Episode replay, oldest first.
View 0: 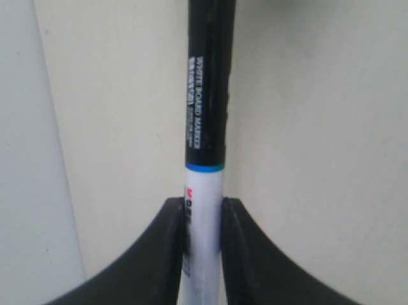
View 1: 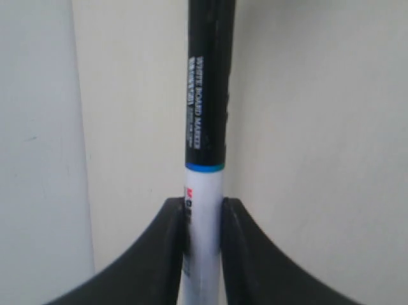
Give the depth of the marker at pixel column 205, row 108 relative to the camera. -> ~3.9 in.
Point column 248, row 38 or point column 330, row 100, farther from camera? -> Point column 248, row 38.
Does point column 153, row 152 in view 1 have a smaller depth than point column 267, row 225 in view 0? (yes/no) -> No.
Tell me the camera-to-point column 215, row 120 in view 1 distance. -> ~3.9 in.
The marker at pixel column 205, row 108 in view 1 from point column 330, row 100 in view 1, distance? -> ~1.6 in.
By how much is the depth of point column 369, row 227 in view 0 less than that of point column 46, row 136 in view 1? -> 5.9 in.
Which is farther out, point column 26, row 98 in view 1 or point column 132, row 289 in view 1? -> Point column 26, row 98 in view 1.
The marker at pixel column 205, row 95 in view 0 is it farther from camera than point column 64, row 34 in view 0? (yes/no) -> No.
